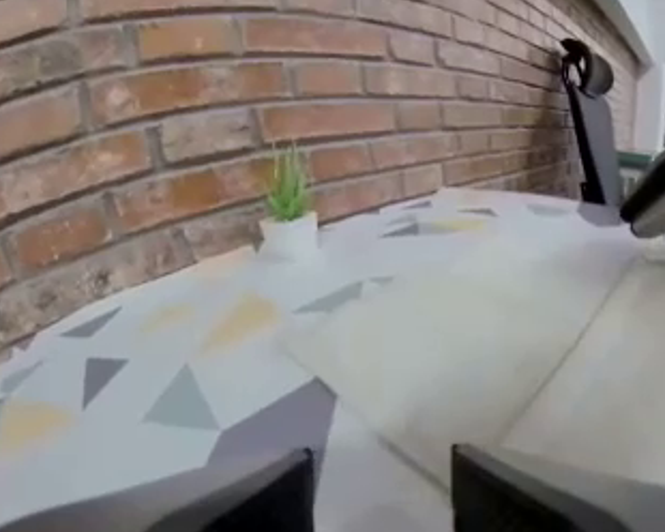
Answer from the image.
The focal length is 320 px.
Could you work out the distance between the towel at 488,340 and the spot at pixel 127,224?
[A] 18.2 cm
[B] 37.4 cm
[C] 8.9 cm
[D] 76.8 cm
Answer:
B
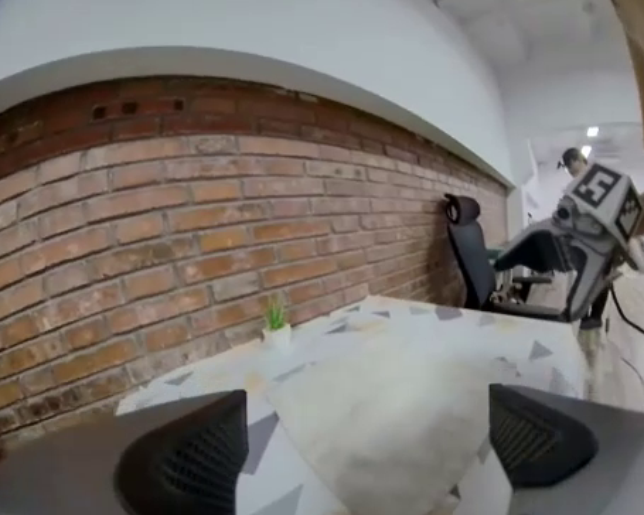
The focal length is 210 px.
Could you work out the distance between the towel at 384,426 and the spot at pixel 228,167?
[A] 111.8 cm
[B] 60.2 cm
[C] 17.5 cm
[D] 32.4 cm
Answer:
B
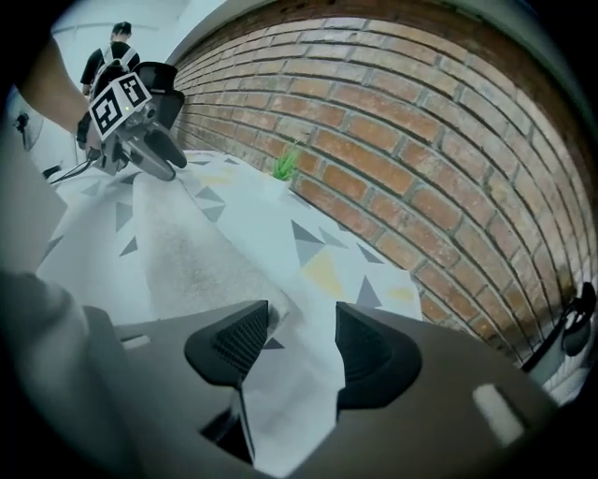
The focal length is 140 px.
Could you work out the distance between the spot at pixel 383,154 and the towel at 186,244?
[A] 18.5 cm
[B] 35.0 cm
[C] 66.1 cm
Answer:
B
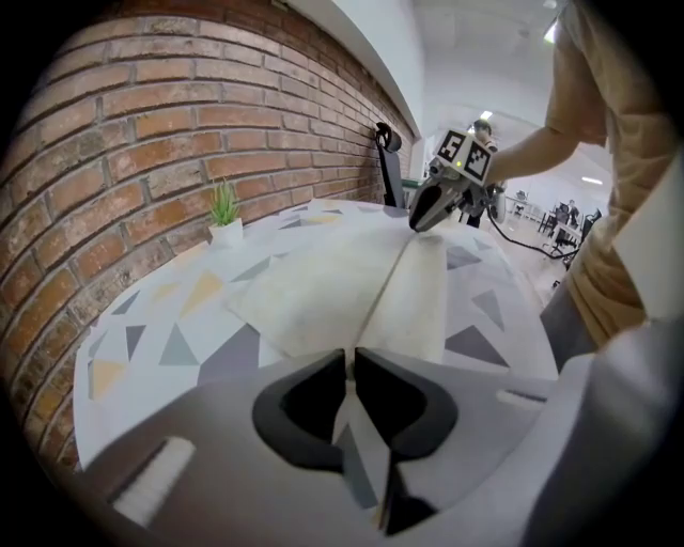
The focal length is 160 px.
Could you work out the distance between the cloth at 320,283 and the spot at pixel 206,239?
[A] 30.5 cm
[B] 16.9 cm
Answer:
A
